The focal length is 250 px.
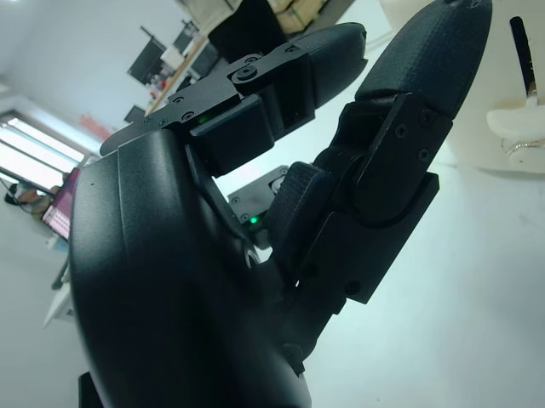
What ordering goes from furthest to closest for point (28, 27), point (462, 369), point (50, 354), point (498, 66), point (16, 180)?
1. point (28, 27)
2. point (16, 180)
3. point (50, 354)
4. point (462, 369)
5. point (498, 66)

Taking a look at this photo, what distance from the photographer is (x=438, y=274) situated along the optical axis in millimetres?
192

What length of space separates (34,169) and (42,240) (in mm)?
1594

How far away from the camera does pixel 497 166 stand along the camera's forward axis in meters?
0.183

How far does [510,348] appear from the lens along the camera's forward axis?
0.469ft

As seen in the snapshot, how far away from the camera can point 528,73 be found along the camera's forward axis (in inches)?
4.68

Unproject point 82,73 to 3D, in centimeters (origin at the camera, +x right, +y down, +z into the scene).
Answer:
(-226.8, -153.8, 310.5)

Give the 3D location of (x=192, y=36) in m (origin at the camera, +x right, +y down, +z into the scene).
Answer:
(-0.834, -1.862, 2.908)

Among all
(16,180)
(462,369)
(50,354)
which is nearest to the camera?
(462,369)

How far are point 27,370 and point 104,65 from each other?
3.175 metres

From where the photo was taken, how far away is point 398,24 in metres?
0.140

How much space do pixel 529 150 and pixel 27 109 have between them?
473.7 centimetres

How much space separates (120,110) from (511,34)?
4017mm

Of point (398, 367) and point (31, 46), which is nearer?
point (398, 367)

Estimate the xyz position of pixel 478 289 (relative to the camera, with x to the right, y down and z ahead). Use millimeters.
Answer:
(145, 63, 170)

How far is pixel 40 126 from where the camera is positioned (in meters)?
3.423

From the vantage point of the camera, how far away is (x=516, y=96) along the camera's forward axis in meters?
0.131

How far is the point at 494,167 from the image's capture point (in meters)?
0.186

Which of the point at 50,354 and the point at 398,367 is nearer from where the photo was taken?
the point at 398,367

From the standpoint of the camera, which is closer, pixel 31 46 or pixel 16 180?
pixel 16 180

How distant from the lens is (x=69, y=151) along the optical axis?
11.670 ft

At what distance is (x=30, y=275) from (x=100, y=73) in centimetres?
255.2

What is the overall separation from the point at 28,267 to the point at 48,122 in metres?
2.614
